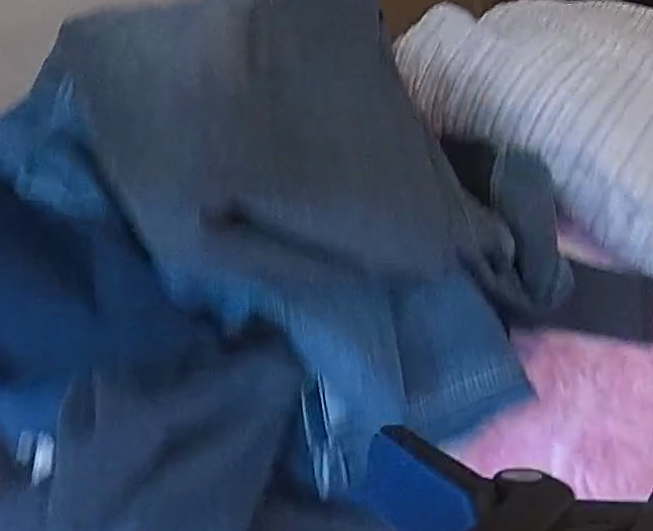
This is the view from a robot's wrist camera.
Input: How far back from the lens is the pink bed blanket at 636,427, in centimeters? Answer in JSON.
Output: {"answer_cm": 66.3}
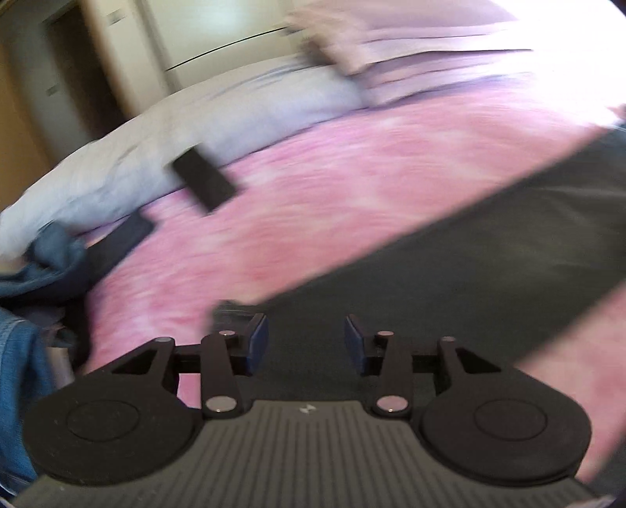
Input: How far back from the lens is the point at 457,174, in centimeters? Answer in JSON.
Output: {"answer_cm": 34.7}
